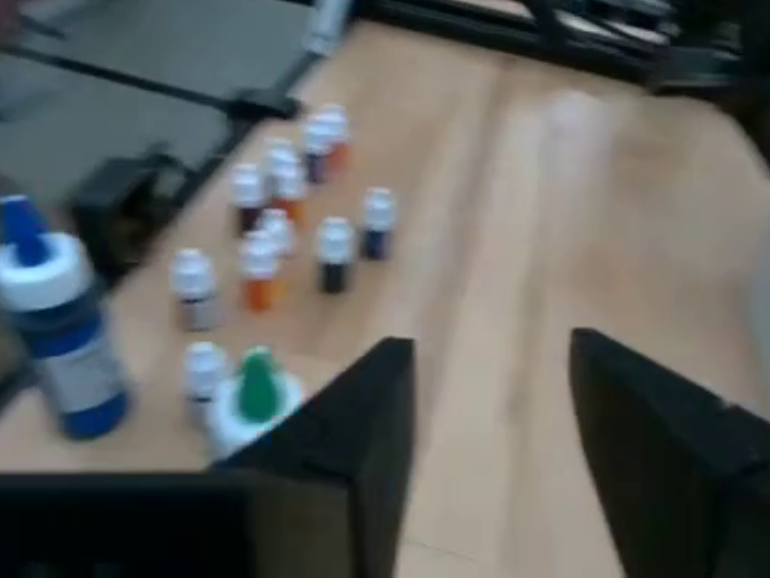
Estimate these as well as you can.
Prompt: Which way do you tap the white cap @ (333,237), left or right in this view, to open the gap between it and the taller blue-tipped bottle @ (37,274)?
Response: right

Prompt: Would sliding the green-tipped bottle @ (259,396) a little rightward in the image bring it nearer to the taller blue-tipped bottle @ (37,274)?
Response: no

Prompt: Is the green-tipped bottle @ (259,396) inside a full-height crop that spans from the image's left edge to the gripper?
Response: yes

